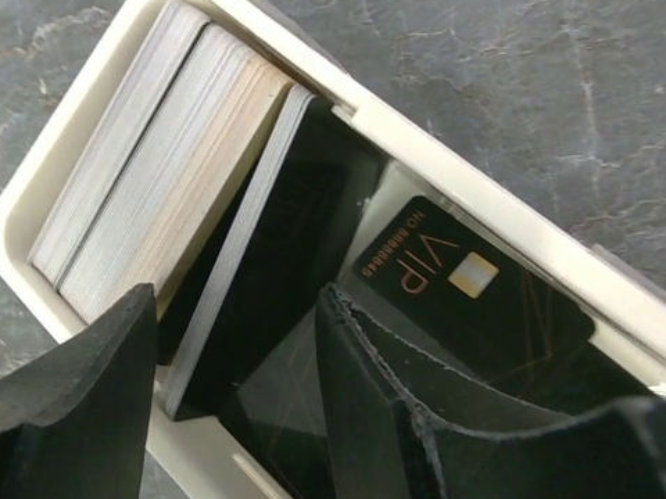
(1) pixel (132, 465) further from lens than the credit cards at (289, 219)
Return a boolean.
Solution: False
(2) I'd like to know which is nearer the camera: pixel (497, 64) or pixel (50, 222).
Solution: Pixel (50, 222)
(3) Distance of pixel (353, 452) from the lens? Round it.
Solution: 4 in
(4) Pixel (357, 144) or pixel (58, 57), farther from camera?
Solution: Pixel (58, 57)
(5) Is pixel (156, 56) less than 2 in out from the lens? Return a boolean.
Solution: False
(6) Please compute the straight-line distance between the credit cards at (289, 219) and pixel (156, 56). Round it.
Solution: 2 in
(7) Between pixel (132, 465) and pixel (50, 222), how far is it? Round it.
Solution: 3 in
